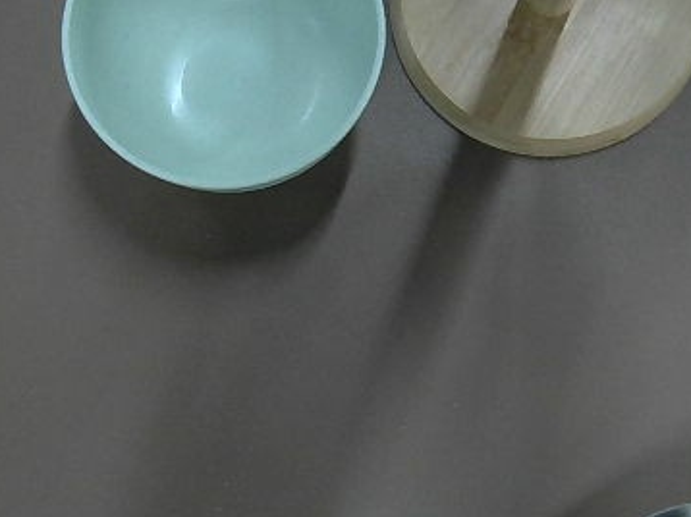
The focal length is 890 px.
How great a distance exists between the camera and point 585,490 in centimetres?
39.4

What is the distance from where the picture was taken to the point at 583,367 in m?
0.40

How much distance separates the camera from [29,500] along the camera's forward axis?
397 mm

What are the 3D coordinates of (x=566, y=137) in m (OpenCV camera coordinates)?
(0.102, -0.055, 0.417)

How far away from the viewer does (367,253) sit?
41.6 centimetres

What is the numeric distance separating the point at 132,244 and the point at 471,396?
172 mm

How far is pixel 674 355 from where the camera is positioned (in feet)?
1.33

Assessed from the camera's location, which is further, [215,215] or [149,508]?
[215,215]

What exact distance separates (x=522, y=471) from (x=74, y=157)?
254 millimetres

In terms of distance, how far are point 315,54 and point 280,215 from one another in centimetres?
7.5

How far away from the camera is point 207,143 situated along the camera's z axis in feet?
1.37

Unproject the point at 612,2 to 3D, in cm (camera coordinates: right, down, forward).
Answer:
(12.4, -11.9, 42.7)

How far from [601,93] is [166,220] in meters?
0.21

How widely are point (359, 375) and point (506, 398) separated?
68mm

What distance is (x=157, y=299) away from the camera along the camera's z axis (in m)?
0.41

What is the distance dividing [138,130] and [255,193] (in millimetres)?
60

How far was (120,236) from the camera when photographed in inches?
16.52

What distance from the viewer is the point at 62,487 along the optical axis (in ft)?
1.30

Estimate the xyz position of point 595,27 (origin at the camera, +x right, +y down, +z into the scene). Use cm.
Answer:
(11.6, -10.7, 42.4)

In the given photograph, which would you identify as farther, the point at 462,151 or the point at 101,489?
the point at 462,151
